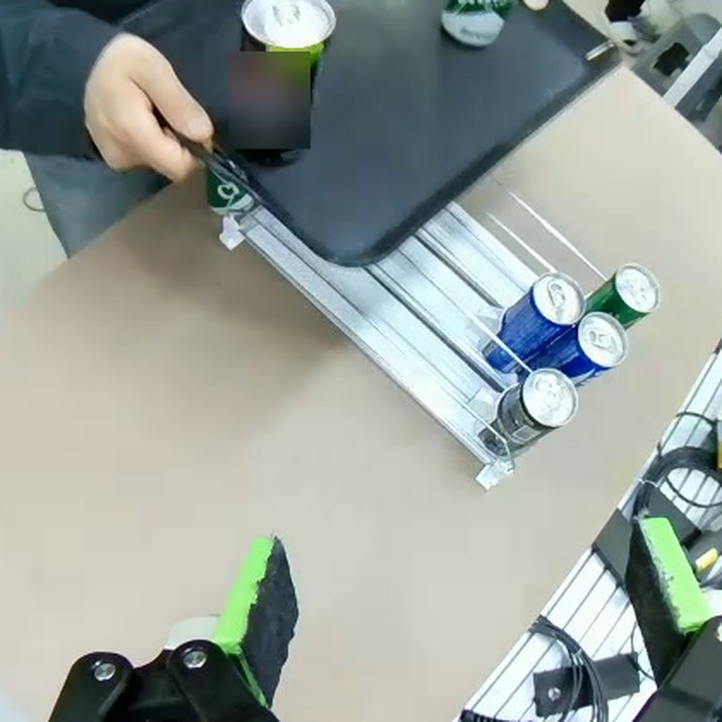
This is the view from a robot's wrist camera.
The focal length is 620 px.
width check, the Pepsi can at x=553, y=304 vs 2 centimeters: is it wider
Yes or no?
yes
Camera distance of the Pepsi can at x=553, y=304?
about 53.5 centimeters
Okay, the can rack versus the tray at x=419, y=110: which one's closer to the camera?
the tray
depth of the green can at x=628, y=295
about 55.9 centimeters
